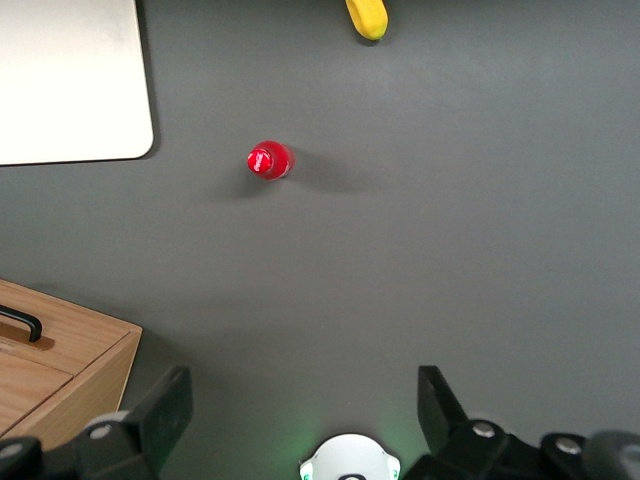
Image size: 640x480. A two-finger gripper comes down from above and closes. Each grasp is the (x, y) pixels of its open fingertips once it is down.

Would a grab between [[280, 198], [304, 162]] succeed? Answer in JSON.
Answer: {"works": false, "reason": "misses"}

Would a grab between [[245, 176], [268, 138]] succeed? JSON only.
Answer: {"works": true}

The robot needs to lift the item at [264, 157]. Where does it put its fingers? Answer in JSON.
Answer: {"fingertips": [[266, 186], [270, 142]]}

